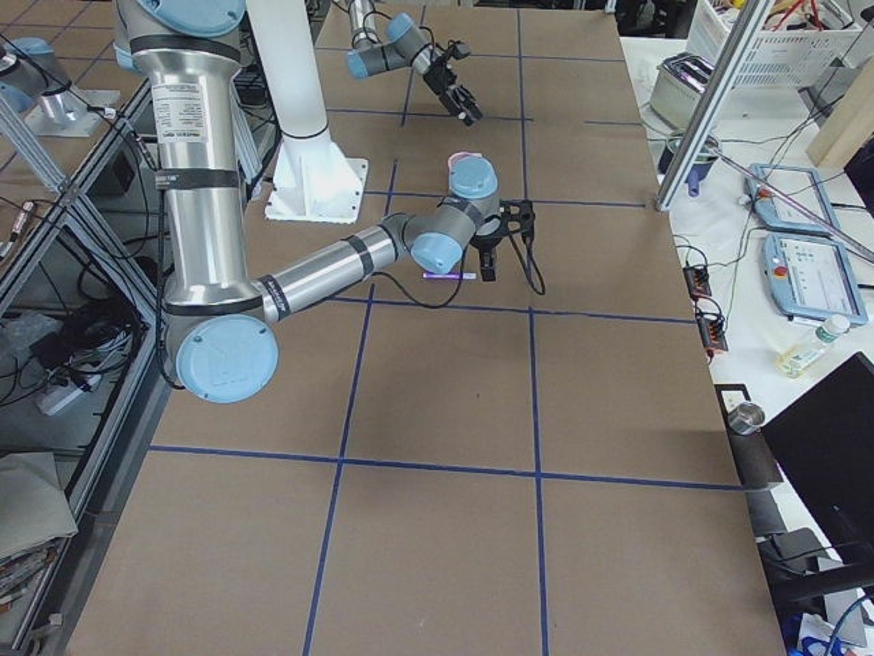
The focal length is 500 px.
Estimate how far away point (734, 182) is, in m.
1.67
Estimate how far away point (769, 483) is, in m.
1.07
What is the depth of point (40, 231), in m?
1.46
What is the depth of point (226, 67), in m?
0.58
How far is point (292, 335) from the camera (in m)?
1.20
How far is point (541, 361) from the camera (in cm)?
115.6
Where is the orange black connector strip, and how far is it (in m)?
(713, 328), 1.281 m
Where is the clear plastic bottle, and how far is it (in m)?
(795, 360), 1.208 m
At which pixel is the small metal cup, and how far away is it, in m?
(746, 418), 1.086 m
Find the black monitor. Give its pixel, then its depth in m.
(822, 444), 0.858 m
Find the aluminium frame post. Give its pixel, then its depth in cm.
(747, 32), 102.7 cm
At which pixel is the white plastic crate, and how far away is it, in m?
(795, 38), 1.830 m
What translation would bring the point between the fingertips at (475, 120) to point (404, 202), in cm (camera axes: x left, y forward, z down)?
19.8, 9.9, 19.8
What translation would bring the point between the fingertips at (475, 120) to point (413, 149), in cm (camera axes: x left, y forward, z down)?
18.0, 24.1, -0.4
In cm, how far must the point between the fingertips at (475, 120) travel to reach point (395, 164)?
31.3
